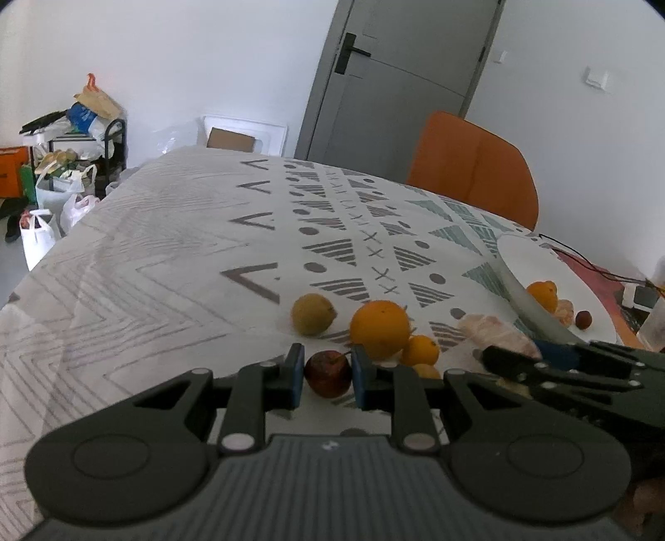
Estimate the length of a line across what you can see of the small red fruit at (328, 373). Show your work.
Real size ≈ 2.3 cm
Edges: (320, 351), (337, 397)
Size in pixels = sqrt((337 - 320)^2 + (397 - 351)^2) = 49 px
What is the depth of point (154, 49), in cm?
107.7
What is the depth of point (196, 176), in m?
0.339
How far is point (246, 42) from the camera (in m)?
1.170
